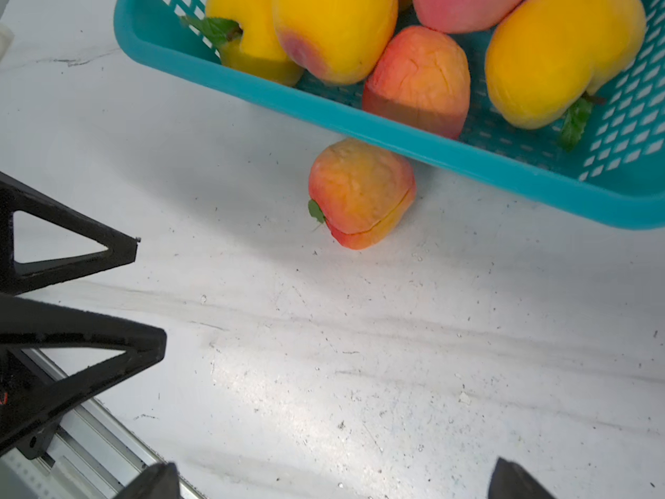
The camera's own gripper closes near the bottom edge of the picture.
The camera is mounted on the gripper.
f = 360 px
- Could you tell me how far to the left or right the basket at (650, 163) is from the fingers, in cm?
- 15.9 centimeters right
- The pink peach at (418, 81): still ahead of the fingertips after they advance 10 centimeters in the direction they face? Write 1 for yes and 0 for no.
- 1
- Would the gripper still be short of the basket at (650, 163) after advancing 5 centimeters in the direction it points? Write 1 for yes and 0 for no.
- 1
- Is the pink peach at (418, 81) right of the gripper or left of it?
- Right
- If I want the jaws centered on the pink peach at (418, 81) vertically in the wrist view, how far up or down do I go, in cm?
- 9.3 centimeters up
- image from the wrist: is it up or down to get on the basket at (650, 163)
- Up
